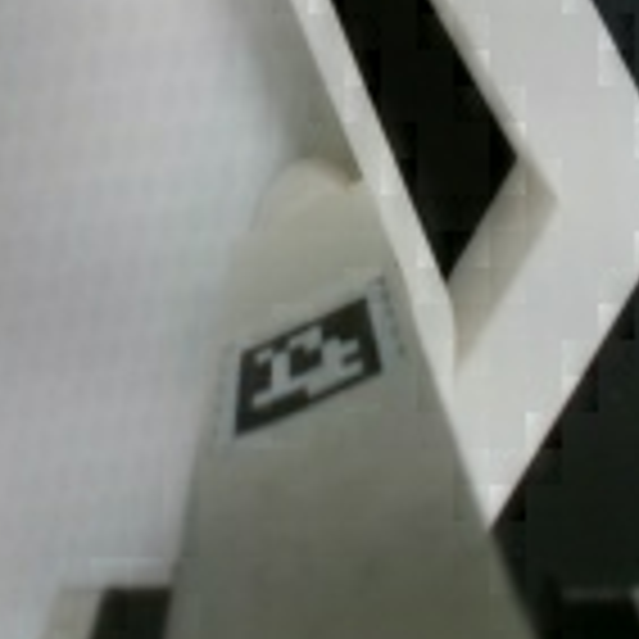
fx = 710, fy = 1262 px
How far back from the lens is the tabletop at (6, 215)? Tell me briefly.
Around 17.3 centimetres.

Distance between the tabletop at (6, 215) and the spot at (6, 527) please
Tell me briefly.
Roughly 4.7 centimetres in a straight line.

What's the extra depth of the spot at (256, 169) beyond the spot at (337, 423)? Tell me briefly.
Approximately 9.7 centimetres.

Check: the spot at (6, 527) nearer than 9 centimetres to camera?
no

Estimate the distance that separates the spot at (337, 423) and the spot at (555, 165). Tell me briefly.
Around 9.0 centimetres.

